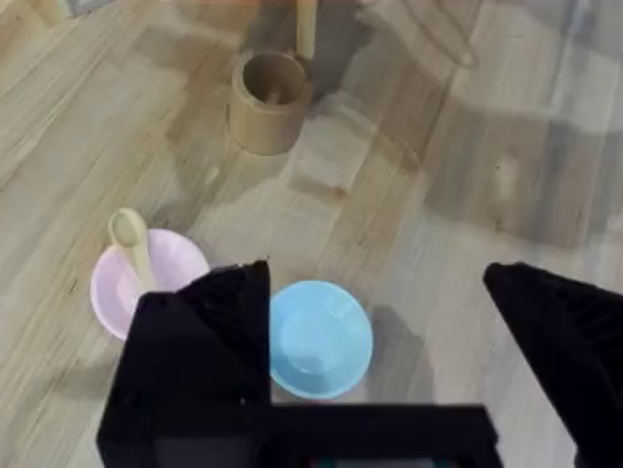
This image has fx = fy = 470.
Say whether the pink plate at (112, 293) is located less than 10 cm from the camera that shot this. no
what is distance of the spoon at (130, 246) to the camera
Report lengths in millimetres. 310
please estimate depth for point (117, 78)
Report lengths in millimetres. 371
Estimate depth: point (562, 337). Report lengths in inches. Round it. 5
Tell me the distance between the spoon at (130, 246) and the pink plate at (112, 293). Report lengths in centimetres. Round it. 3
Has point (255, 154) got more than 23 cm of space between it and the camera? yes
